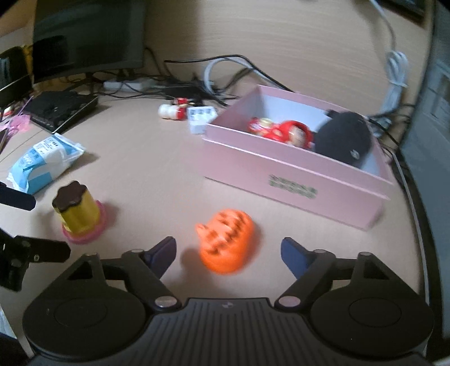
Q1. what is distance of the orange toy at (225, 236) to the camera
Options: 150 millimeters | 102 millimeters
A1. 150 millimeters

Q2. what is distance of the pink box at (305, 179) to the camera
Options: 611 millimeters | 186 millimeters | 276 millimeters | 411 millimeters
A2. 186 millimeters

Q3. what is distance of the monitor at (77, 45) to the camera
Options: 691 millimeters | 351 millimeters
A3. 351 millimeters

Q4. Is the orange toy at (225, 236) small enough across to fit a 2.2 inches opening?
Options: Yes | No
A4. Yes

